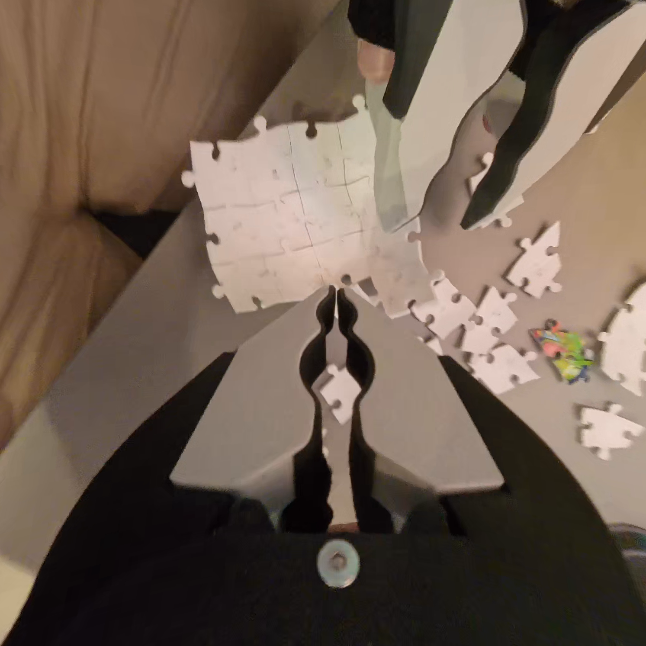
Question: Give me the depth of the jigsaw puzzle near (281, 218).
(a) 26 inches (b) 4 inches (c) 7 inches (d) 13 inches
Answer: c

Question: From this vantage point, how far off is the surface at (77, 10)?
(a) 7 inches (b) 21 inches (c) 12 inches
Answer: a

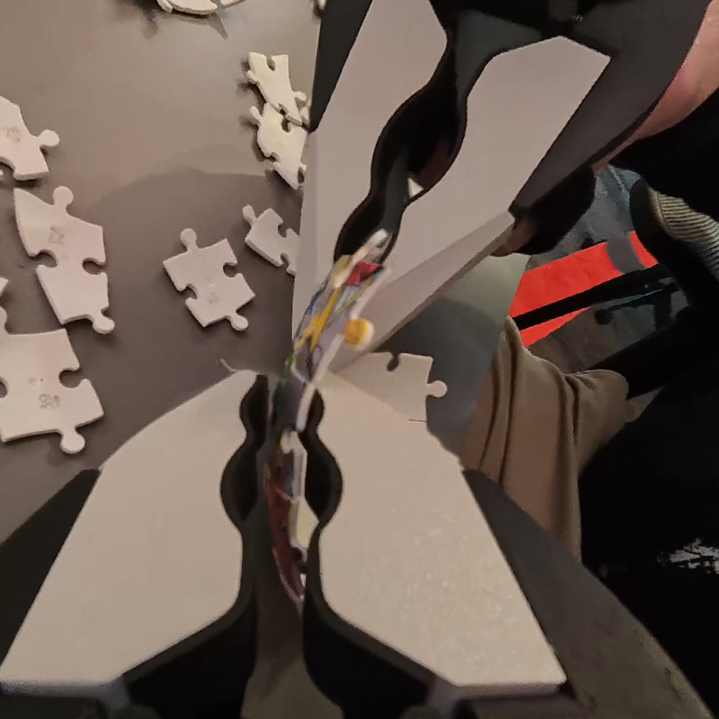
Question: Give me the depth of the puzzle strip near (327, 323).
(a) 5 inches (b) 1 inch (c) 2 inches (d) 3 inches
Answer: a

Question: From this vantage point, how far off is the surface at (593, 116)?
(a) 1 inch (b) 3 inches (c) 6 inches (d) 2 inches
Answer: c

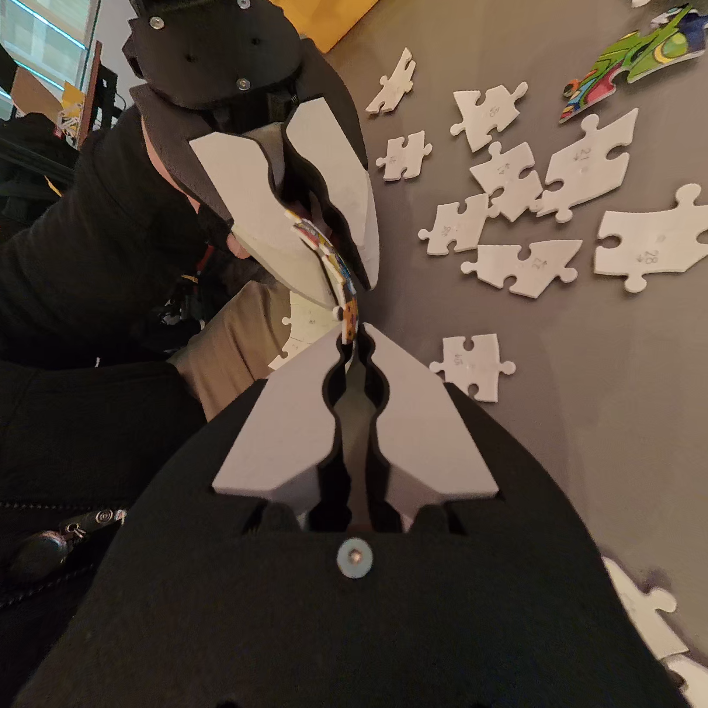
Question: Give me the depth of the strip near (337, 264).
(a) 5 inches (b) 7 inches
Answer: a

Question: From this vantage point, how far off is the surface at (658, 15)?
(a) 3 inches (b) 4 inches
Answer: b

